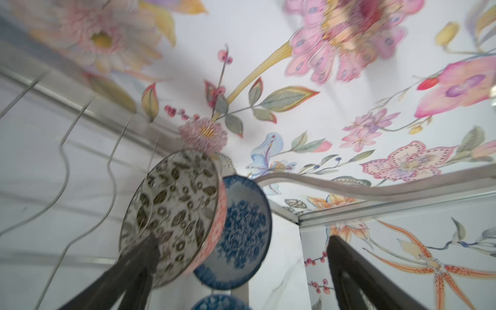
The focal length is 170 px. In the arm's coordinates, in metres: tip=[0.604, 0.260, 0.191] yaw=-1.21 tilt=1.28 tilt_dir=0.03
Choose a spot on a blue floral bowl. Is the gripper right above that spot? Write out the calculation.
Blue floral bowl: at (247, 214)
Where the gripper would land: (121, 269)
Gap right in the picture ≈ 0.111 m
Gap up in the picture ≈ 0.061 m
Picture right, in the arm's axes = (cos(yaw), sin(yaw)) = (cos(-1.21), sin(-1.21)) = (0.353, -0.936)
Picture up, in the arm's axes = (-sin(yaw), cos(yaw)) = (0.936, 0.353)
Move = gap right × picture right + gap up × picture up = 0.111 × (0.353, -0.936) + 0.061 × (0.936, 0.353) = (0.096, -0.082) m
New position = tip + move = (0.604, 0.260) + (0.096, -0.082) = (0.700, 0.178) m
Distance to move = √(0.096² + (-0.082)²) = 0.126 m
Lined up (within 0.02 m)? 0.126 ≥ 0.02, so no
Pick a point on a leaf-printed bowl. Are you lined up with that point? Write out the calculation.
Leaf-printed bowl: at (177, 209)
Where the gripper would land: (121, 269)
Gap right in the picture ≈ 0.024 m
Gap up in the picture ≈ 0.054 m
Picture right, in the arm's axes = (cos(yaw), sin(yaw)) = (cos(-1.21), sin(-1.21)) = (0.353, -0.936)
Picture up, in the arm's axes = (-sin(yaw), cos(yaw)) = (0.936, 0.353)
Move = gap right × picture right + gap up × picture up = 0.024 × (0.353, -0.936) + 0.054 × (0.936, 0.353) = (0.059, -0.003) m
New position = tip + move = (0.604, 0.260) + (0.059, -0.003) = (0.663, 0.257) m
Distance to move = √(0.059² + (-0.003)²) = 0.059 m
Lined up (within 0.02 m)? 0.059 ≥ 0.02, so no
